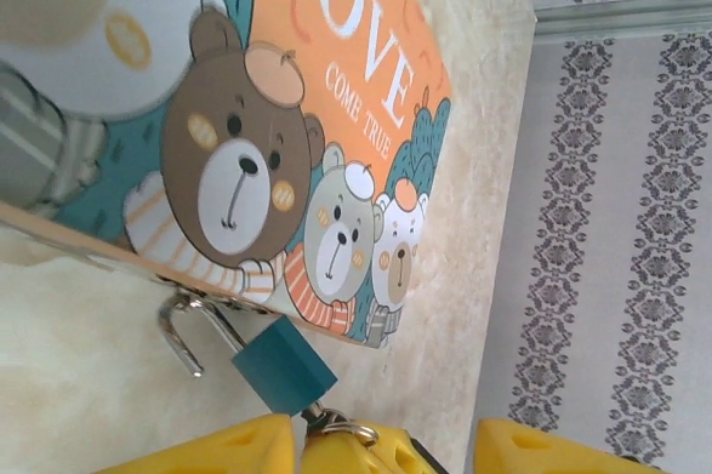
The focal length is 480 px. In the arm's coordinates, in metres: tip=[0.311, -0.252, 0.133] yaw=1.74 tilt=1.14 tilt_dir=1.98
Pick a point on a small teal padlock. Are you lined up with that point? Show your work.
Small teal padlock: at (282, 366)
Going straight down, the gripper lands at: (34, 340)
Error right in the picture: about 0.022 m
Error up in the picture: about -0.002 m
Picture right, in the arm's axes = (cos(yaw), sin(yaw)) = (cos(1.74), sin(1.74)) = (-0.168, 0.986)
Picture up, in the arm's axes = (-sin(yaw), cos(yaw)) = (-0.986, -0.168)
Move = error right * picture right + error up * picture up = 0.022 * (-0.168, 0.986) + (-0.002) * (-0.986, -0.168) = (-0.002, 0.022) m
New position = tip + move = (0.311, -0.252) + (-0.002, 0.022) = (0.309, -0.230) m
Length of the move = sqrt((-0.002)^2 + 0.022^2) = 0.022 m
Lined up (within 0.02 m)? 0.022 >= 0.02, so no
